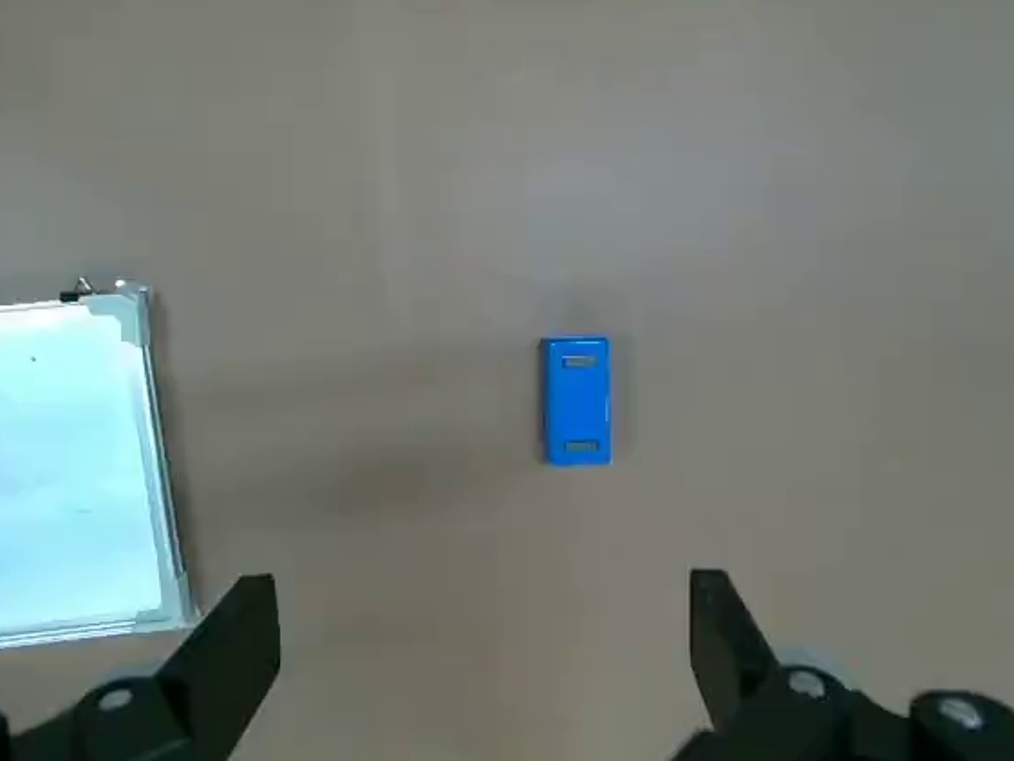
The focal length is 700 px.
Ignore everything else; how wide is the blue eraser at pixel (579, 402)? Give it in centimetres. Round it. Just about 6 cm.
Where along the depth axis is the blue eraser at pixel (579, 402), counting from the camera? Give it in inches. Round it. Roughly 23 in.
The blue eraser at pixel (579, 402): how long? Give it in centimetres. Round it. 11 cm end to end.
